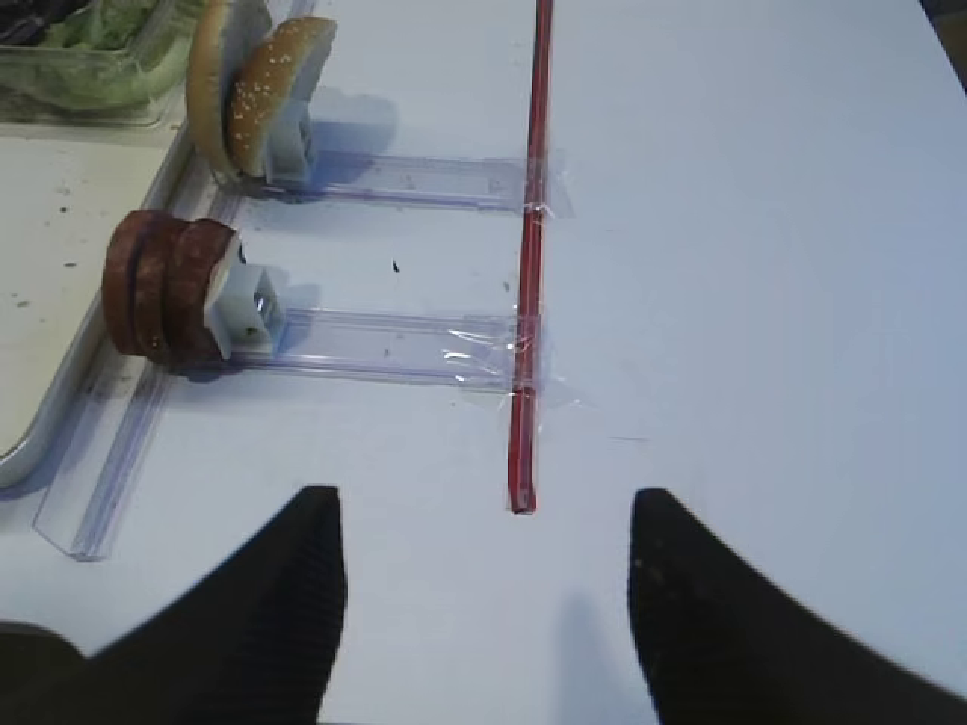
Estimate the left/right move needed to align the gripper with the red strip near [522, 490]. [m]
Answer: 0.016 m right
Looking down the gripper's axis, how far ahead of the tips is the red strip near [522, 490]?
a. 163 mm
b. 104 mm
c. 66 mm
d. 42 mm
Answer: a
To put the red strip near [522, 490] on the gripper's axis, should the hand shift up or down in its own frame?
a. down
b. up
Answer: a
